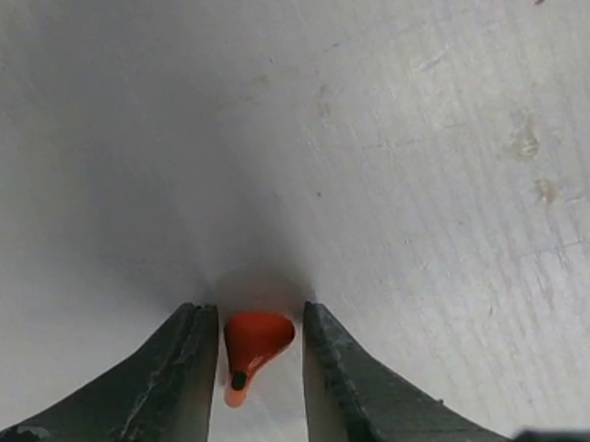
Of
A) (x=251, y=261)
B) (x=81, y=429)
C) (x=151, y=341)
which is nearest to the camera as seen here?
(x=81, y=429)

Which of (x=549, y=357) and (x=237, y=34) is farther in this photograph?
(x=549, y=357)

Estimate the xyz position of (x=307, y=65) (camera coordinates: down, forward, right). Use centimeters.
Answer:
(-3.0, 12.2, 0.2)

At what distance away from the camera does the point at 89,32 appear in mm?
117

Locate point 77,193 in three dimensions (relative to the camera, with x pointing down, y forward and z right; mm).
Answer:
(-6, 134, -47)

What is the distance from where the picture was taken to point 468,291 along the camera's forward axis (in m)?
0.150

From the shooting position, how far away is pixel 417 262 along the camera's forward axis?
0.146m

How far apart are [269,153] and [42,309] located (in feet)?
0.226

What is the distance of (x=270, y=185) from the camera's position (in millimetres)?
134

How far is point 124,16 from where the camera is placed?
115 mm

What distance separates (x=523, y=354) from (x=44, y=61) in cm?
13.1

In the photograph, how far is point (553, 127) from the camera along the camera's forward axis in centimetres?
13.0

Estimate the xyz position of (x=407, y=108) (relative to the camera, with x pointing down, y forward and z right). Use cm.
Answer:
(-2.2, 12.7, 2.2)

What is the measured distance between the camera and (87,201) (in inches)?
5.30

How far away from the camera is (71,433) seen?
70 mm

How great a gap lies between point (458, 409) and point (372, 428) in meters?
0.106

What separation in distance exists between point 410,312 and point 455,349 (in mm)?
17

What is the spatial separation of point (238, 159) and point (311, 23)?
0.102 ft

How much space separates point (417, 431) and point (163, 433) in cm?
3.0

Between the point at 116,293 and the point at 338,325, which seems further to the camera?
the point at 116,293

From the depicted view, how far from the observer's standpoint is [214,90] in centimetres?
12.3

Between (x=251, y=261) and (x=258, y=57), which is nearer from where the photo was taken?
(x=258, y=57)

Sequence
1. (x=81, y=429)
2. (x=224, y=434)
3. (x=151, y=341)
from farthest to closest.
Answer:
1. (x=224, y=434)
2. (x=151, y=341)
3. (x=81, y=429)
